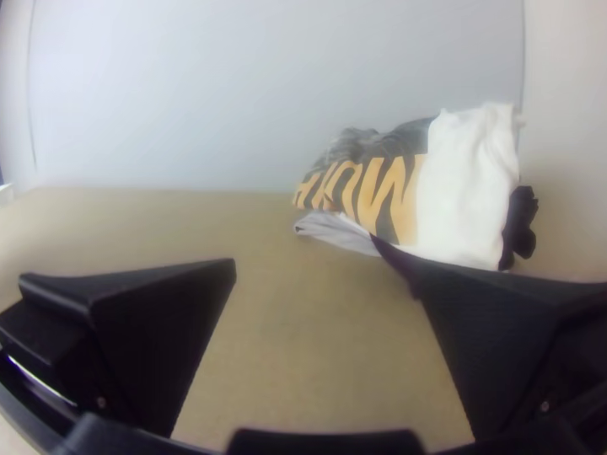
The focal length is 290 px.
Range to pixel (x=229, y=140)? 72.7 centimeters
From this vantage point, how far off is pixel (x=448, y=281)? 7.9 centimeters
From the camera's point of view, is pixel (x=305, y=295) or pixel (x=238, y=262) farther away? Pixel (x=238, y=262)
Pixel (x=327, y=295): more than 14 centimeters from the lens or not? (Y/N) Y
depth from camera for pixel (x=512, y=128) 23.3 centimeters
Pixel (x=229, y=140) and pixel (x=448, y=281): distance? 73.4 centimeters
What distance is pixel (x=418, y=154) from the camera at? 27.8 centimeters
